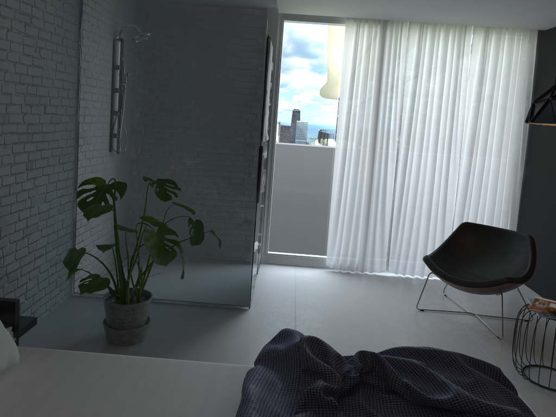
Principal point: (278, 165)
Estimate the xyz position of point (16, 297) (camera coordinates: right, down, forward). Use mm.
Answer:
(-1623, 820, 2977)

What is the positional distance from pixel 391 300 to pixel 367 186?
115cm

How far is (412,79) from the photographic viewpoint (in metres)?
4.66

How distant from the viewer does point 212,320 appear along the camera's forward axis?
349 cm

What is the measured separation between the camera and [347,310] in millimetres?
3849

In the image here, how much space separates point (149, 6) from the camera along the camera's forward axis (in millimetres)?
3534

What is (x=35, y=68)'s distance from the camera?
300 centimetres

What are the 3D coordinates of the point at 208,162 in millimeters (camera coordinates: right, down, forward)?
(-528, -23, 3632)

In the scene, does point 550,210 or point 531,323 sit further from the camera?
point 550,210

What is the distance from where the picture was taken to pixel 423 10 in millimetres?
4026

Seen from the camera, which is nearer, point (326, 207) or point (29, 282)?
point (29, 282)

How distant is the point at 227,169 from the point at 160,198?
1.87 feet

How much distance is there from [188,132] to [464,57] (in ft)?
9.11

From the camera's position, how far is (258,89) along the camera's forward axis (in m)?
3.57

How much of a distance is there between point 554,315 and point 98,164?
3.24m

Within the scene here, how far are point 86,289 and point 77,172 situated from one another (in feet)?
3.68

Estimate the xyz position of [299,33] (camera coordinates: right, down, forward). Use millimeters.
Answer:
(212, -1310, 4748)

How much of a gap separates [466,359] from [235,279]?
2166mm

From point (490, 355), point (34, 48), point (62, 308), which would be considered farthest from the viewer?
point (62, 308)

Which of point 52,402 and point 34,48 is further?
point 34,48

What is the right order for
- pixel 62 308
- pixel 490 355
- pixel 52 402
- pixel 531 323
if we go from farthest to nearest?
pixel 531 323, pixel 62 308, pixel 490 355, pixel 52 402

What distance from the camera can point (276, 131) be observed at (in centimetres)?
485

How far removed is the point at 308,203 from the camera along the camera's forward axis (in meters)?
4.91
